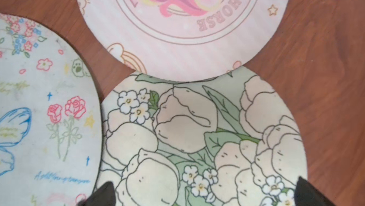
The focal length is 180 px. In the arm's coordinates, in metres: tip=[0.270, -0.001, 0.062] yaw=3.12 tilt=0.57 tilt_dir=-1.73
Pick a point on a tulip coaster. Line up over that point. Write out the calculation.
Tulip coaster: pixel (203, 154)
Where the gripper would land: (201, 157)
Gap right in the image ≈ 0.001 m
Gap up in the image ≈ 0.002 m
Image right, in the arm's axes = (cos(yaw), sin(yaw)) = (cos(3.12), sin(3.12)) = (-1.000, 0.022)
Image up, in the arm's axes = (-sin(yaw), cos(yaw)) = (-0.022, -1.000)
Move = gap right × image right + gap up × image up = 0.001 × (-1.000, 0.022) + 0.002 × (-0.022, -1.000) = (-0.001, -0.002) m
Target = tip + move = (0.270, -0.001) + (-0.001, -0.002) = (0.269, -0.003) m
Length of the move = √((-0.001)² + (-0.002)²) = 0.002 m
Lined up already (within 0.02 m)? 0.002 < 0.02, so yes
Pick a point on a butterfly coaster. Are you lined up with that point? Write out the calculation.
Butterfly coaster: pixel (15, 126)
Where the gripper would land: (201, 157)
Gap right in the image ≈ -0.138 m
Gap up in the image ≈ 0.024 m
Image right, in the arm's axes = (cos(yaw), sin(yaw)) = (cos(3.12), sin(3.12)) = (-1.000, 0.022)
Image up, in the arm's axes = (-sin(yaw), cos(yaw)) = (-0.022, -1.000)
Move = gap right × image right + gap up × image up = -0.138 × (-1.000, 0.022) + 0.024 × (-0.022, -1.000) = (0.137, -0.027) m
Target = tip + move = (0.270, -0.001) + (0.137, -0.027) = (0.407, -0.028) m
Length of the move = √(0.137² + (-0.027)²) = 0.140 m
Lined up (within 0.02 m)? 0.140 ≥ 0.02, so no
